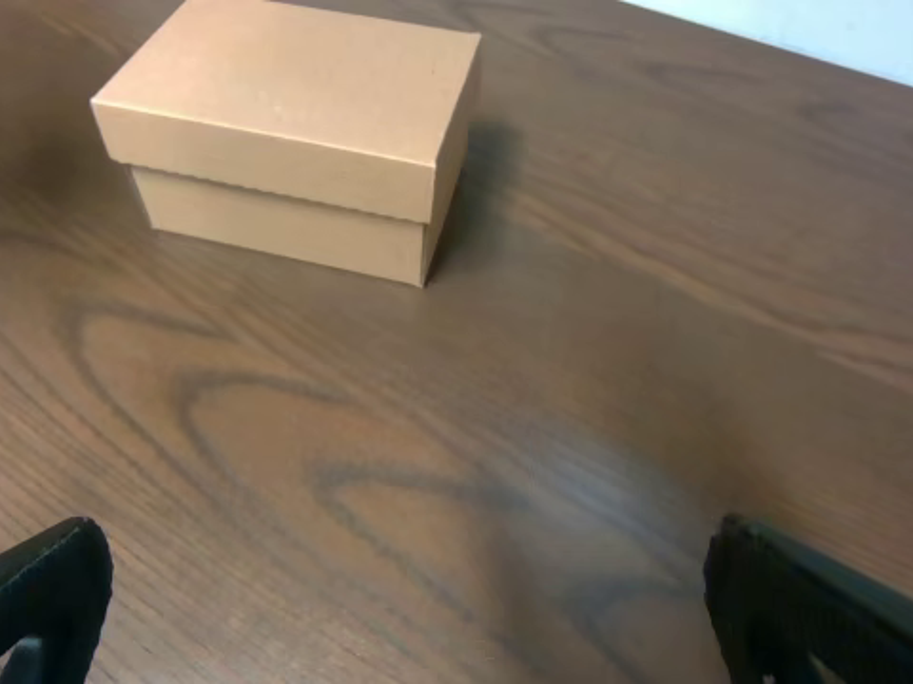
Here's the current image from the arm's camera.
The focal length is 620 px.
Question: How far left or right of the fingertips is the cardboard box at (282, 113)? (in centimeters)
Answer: Left by 6.6 centimeters.

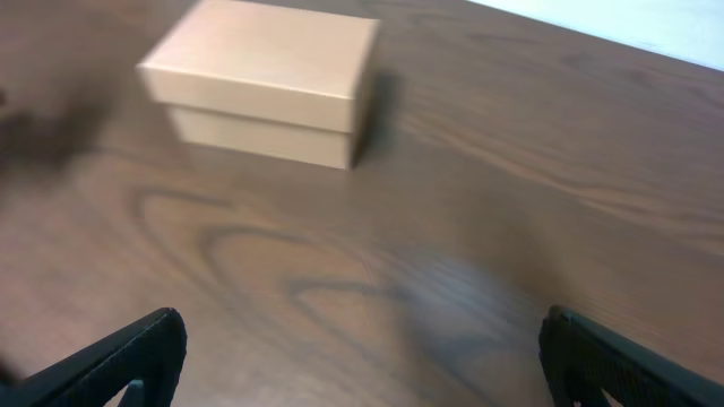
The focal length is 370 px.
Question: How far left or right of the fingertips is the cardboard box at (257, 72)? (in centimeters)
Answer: Left by 9.2 centimeters.

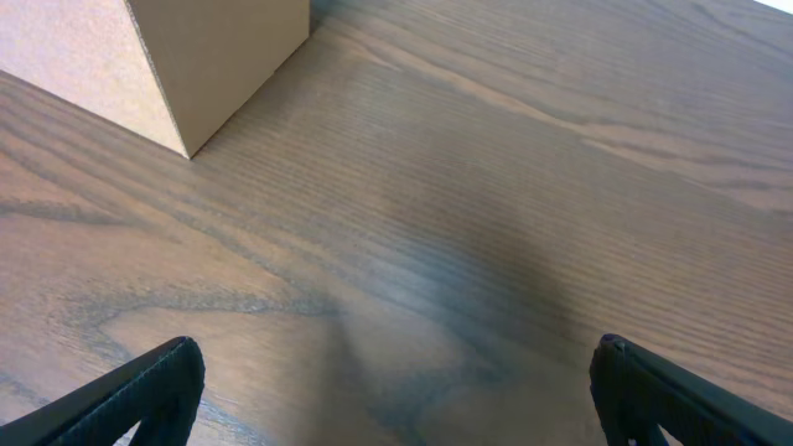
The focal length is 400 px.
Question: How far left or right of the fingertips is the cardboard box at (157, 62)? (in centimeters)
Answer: Left by 10.2 centimeters.

